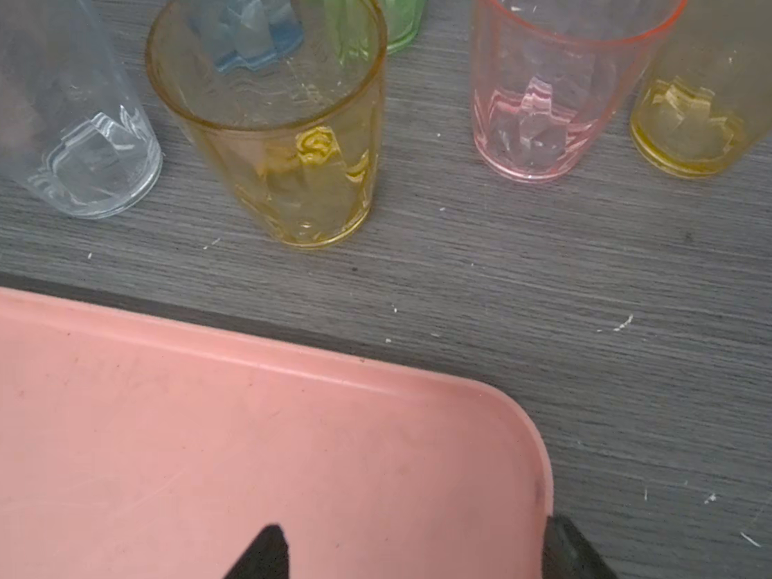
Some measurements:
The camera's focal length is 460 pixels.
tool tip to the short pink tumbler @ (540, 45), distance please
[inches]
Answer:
6.2 inches.
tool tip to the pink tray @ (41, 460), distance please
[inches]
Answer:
7.0 inches.
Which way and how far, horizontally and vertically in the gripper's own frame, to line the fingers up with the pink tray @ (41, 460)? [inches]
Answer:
Left: 5.9 inches, down: 2.4 inches.
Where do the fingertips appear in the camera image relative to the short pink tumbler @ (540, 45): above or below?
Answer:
Below.
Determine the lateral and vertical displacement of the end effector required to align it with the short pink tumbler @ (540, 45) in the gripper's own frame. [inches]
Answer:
Right: 1.9 inches, up: 3.2 inches.
